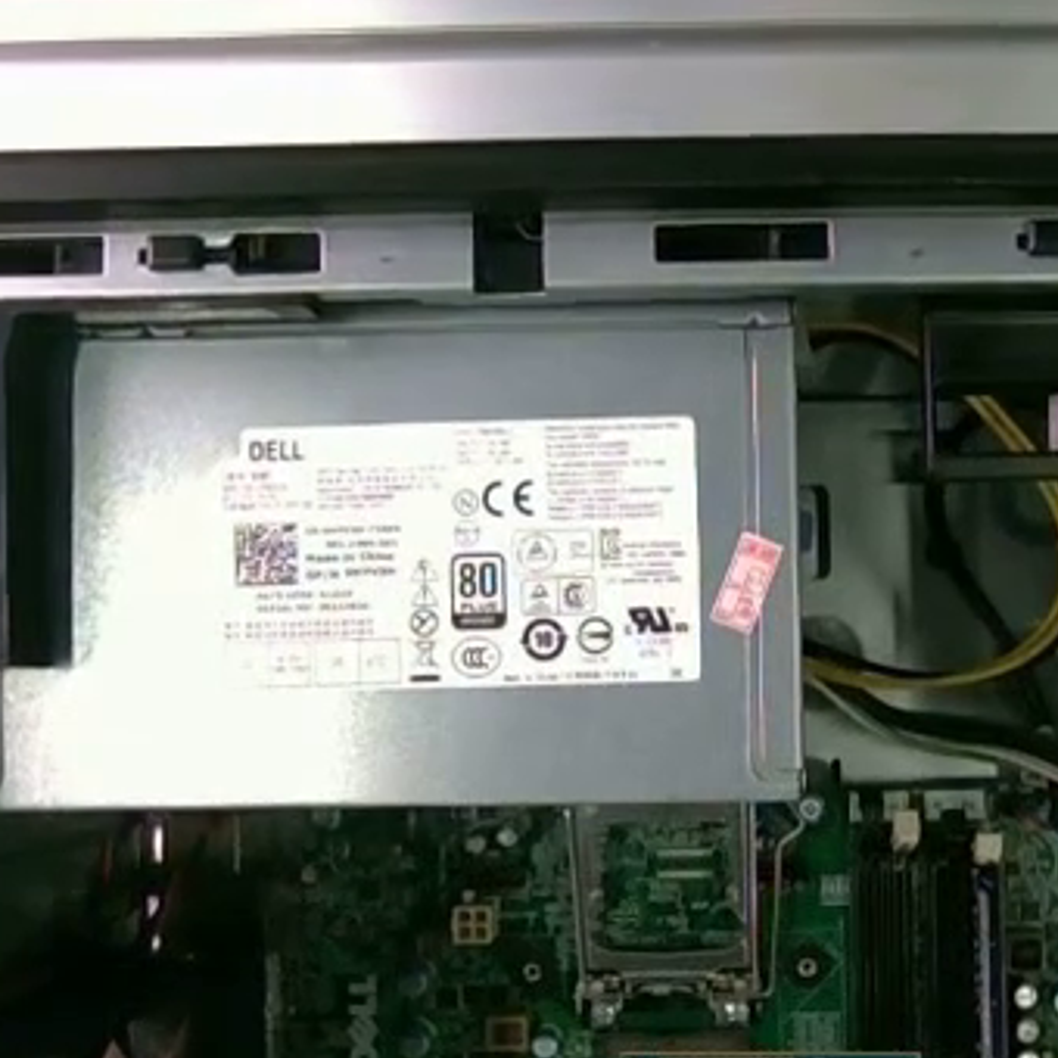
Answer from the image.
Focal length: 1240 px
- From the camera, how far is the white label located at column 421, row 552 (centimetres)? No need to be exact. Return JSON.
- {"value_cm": 20}
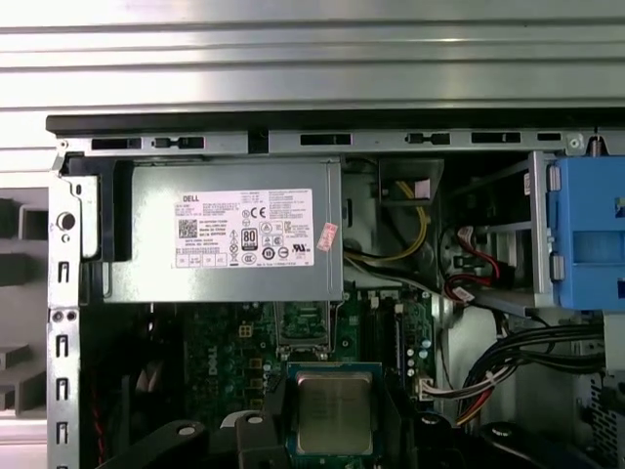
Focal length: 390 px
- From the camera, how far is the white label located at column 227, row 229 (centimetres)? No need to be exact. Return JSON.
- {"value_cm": 21}
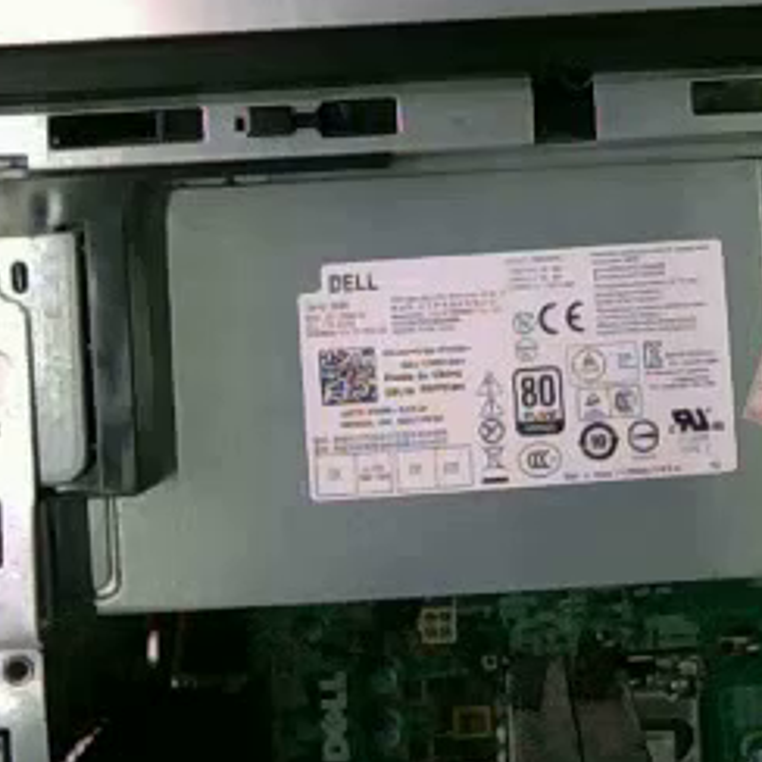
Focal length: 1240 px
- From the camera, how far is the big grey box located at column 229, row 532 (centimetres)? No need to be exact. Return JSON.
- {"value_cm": 23}
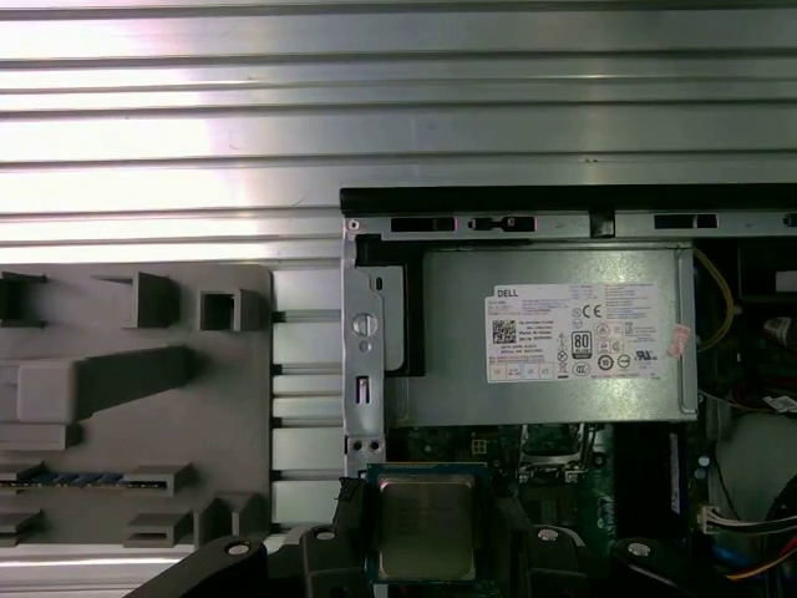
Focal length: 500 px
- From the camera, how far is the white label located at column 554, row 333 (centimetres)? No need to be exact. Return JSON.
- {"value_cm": 22}
